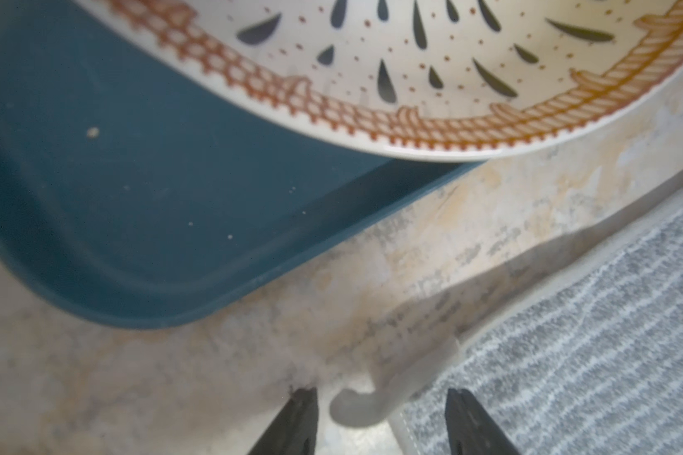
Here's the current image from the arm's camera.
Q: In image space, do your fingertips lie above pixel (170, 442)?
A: yes
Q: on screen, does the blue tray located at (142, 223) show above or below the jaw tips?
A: above
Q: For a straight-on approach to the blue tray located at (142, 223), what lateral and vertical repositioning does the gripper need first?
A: left 6.7cm and up 5.3cm
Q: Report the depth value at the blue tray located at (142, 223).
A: 8.2cm
